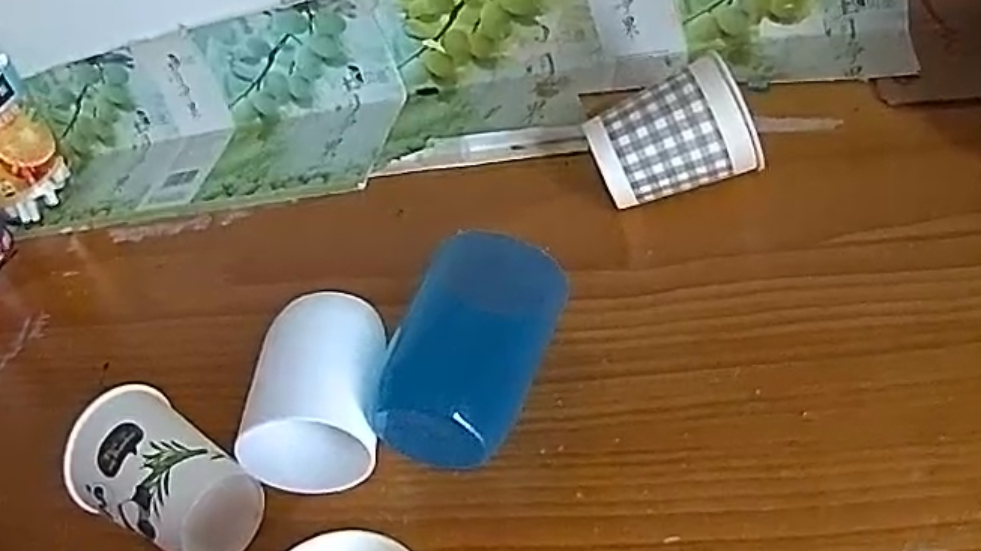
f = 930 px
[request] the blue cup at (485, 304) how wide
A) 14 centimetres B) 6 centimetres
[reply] B
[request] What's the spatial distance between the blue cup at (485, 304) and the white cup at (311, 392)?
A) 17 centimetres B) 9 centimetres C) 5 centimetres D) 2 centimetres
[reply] B
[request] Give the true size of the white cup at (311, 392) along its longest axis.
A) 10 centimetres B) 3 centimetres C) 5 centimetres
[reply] A
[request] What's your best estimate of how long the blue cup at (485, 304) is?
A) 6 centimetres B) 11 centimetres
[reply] B
